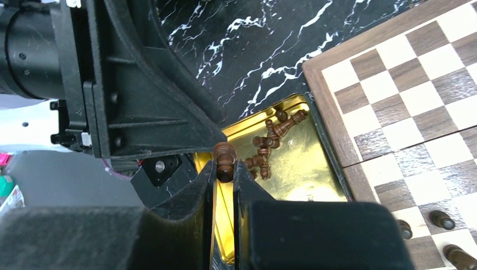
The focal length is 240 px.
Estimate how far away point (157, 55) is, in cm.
18.5
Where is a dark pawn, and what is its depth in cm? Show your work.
Pixel: (439, 217)
Edges: (430, 215), (455, 225)
Span in the image = sqrt((455 - 430)**2 + (225 - 215)**2) = 27 px
True span ~ 2.5 cm
Depth = focal length * true span / span in the image = 240 * 2.5 / 27 = 22.2 cm
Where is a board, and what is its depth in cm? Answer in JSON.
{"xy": [391, 81], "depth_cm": 27.0}
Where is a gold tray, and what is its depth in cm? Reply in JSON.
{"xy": [302, 181], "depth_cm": 32.1}
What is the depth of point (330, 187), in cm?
30.5
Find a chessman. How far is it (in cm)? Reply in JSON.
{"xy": [267, 143], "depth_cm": 32.3}
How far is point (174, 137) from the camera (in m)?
0.16
